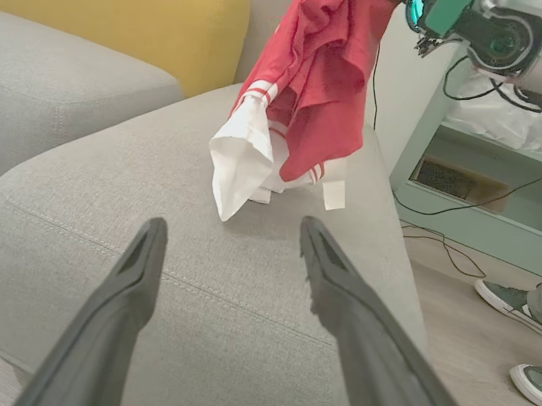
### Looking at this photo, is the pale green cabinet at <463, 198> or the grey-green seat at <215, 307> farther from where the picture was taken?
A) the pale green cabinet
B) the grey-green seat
A) the pale green cabinet

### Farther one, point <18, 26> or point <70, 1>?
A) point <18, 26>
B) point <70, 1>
B) point <70, 1>

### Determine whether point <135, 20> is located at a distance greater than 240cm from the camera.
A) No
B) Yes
A) No

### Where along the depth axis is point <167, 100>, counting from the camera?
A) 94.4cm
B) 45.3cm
A) 94.4cm

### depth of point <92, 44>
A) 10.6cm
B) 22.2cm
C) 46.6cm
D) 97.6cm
D) 97.6cm

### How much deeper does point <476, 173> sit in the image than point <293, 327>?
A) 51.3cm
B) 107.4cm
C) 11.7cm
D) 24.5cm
B) 107.4cm

